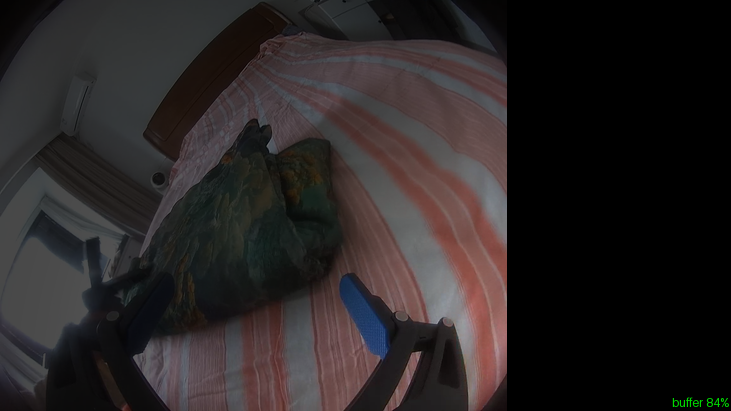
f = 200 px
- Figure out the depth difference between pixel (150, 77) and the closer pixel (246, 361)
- Relative to the camera, pixel (150, 77) is deeper than pixel (246, 361) by 46.8 inches.
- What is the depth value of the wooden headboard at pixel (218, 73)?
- The distance between the lens and the wooden headboard at pixel (218, 73) is 51.3 inches.
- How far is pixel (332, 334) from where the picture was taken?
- The distance from the camera to pixel (332, 334) is 4.6 inches.
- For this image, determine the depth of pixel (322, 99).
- From the lens, pixel (322, 99) is about 12.8 inches away.
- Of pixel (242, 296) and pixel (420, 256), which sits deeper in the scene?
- Of pixel (242, 296) and pixel (420, 256), the one sitting further away is pixel (242, 296).
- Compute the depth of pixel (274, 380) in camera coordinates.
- In this image, the depth of pixel (274, 380) is roughly 4.8 inches.
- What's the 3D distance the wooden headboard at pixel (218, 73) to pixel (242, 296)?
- The wooden headboard at pixel (218, 73) and pixel (242, 296) sit about 69.2 inches from each other.
